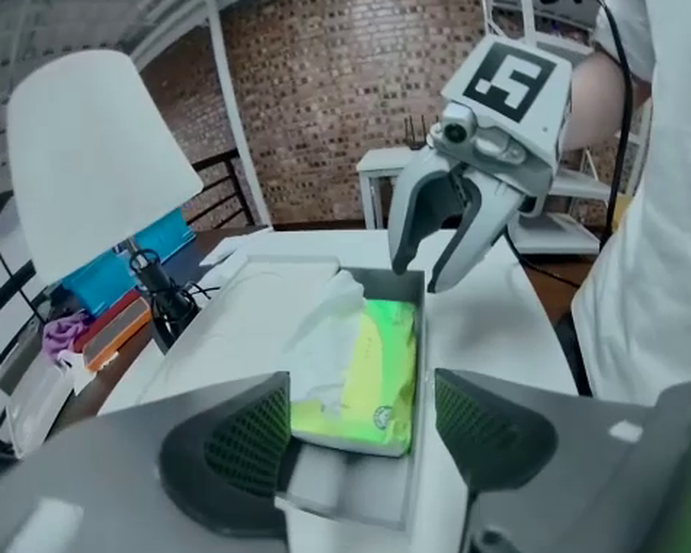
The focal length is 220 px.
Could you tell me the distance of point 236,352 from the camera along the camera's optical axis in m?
0.19

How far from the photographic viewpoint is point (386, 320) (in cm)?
19.8

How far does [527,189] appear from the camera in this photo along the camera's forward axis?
0.11 metres

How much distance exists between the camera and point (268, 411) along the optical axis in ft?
0.22

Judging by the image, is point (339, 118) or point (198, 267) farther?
point (339, 118)

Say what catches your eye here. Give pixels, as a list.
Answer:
- narrow white container (349,479)

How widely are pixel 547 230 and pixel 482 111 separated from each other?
6.446ft

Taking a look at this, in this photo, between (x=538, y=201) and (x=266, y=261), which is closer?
(x=538, y=201)

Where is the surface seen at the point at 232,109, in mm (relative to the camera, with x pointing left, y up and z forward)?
(1076, 1515, 1610)

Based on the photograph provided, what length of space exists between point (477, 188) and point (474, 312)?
191mm

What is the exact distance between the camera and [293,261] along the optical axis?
11.38 inches

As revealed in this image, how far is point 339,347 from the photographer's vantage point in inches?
7.06

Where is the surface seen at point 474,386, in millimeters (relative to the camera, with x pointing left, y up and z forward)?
(-43, -38, 63)

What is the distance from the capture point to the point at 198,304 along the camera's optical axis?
0.34 m

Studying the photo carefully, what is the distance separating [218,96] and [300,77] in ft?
3.04

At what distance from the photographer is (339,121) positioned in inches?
64.56

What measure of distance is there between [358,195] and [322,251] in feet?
5.67

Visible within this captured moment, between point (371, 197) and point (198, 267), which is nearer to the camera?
point (198, 267)
